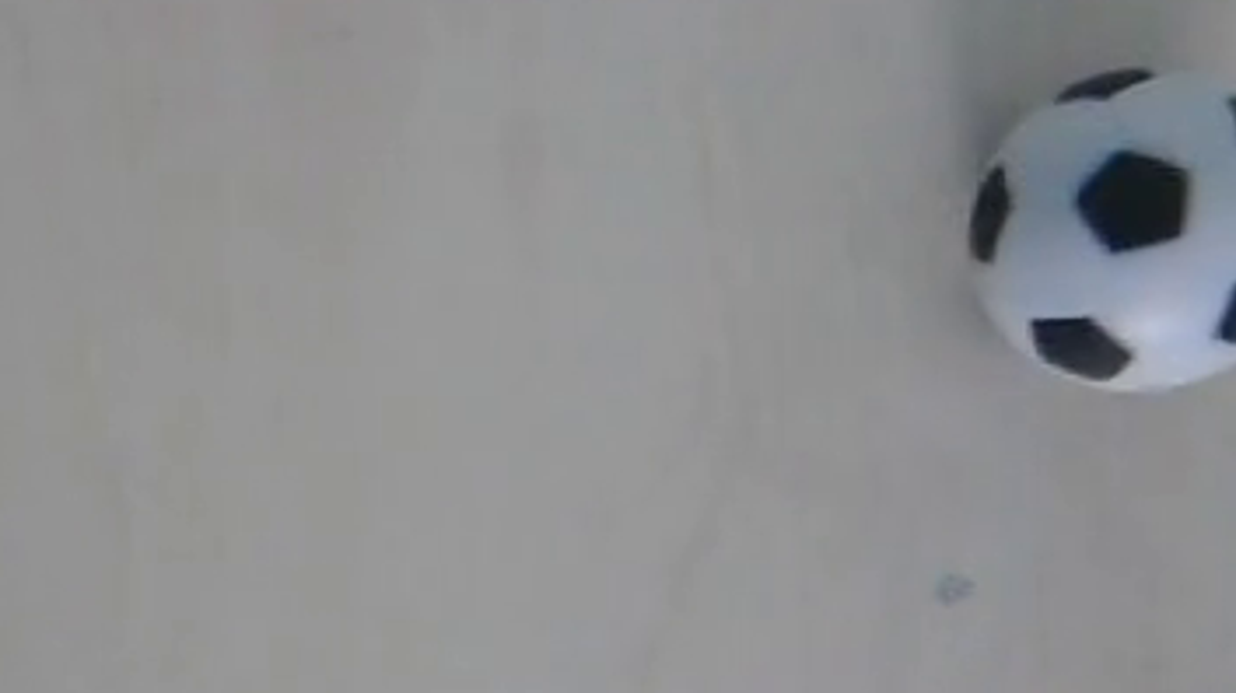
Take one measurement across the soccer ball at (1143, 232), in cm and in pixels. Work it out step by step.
Real size: about 3.4 cm
Edge pixels: (1143, 71), (1143, 390)
Apparent size = 390 - 71 = 319 px
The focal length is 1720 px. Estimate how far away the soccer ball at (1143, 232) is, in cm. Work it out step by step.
Distance = focal length * real size / apparent size = 1720 * 3.4 / 319 = 18.3 cm
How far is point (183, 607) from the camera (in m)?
0.211
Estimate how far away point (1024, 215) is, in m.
0.188
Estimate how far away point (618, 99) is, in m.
0.206
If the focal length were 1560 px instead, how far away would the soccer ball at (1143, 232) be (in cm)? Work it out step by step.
Distance = focal length * real size / apparent size = 1560 * 3.4 / 319 = 16.6 cm
